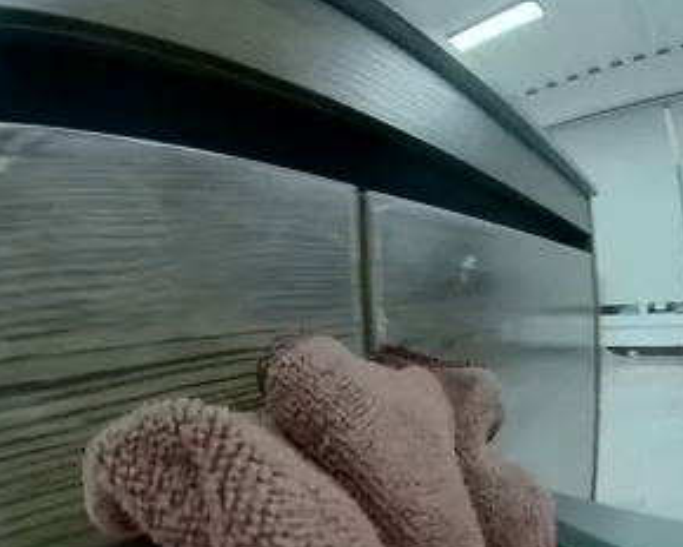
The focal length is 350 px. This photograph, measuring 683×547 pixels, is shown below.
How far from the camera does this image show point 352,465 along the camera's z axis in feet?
0.202

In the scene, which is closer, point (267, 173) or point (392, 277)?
point (267, 173)

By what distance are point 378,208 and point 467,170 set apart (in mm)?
74

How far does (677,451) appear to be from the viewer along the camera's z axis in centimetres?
83.8

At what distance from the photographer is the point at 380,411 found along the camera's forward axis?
0.231 feet

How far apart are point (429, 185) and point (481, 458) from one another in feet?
0.423

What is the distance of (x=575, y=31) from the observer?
2.321 m

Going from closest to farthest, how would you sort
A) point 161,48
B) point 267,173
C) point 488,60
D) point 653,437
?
point 161,48
point 267,173
point 653,437
point 488,60

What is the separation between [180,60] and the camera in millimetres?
94

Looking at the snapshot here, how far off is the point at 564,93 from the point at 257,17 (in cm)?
412.6

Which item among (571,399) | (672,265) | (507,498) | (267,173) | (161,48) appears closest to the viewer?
(507,498)

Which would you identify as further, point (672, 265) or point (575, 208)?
point (672, 265)

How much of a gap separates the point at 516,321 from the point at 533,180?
11.4cm

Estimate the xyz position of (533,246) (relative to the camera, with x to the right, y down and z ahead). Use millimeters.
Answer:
(144, -23, 245)

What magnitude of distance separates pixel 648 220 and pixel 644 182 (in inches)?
14.50

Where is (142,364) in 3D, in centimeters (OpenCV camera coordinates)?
(-5.1, 2.2, 8.5)

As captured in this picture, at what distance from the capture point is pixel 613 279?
9.036 ft

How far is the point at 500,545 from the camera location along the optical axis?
0.062m

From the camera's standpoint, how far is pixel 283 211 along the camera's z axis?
0.383 feet

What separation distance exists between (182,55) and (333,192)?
0.214ft

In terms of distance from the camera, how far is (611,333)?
2.709 metres

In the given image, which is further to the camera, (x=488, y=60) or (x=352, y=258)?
(x=488, y=60)

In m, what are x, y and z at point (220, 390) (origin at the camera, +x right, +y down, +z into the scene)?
(-0.035, 0.032, 0.096)
